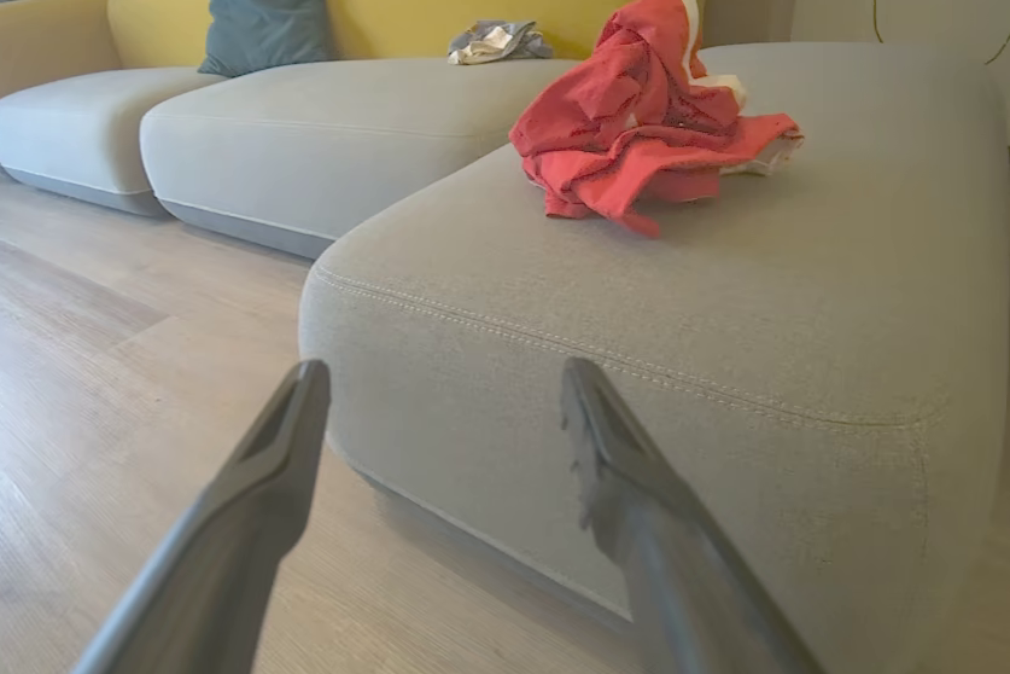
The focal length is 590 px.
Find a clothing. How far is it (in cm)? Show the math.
Position in the image: (647, 117)
Edge pixels: (544, 204), (710, 77)
Size in pixels = √((710 - 544)² + (204 - 77)²) = 209 px
Real size ≈ 16.6 cm
Depth = focal length · real size / size in pixels = 590 · 16.6 / 209 = 46.9 cm
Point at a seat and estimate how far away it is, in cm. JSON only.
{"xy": [658, 288], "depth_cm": 41.0}
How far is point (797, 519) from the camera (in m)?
0.332
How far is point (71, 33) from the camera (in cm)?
228.8
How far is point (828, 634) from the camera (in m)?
0.354
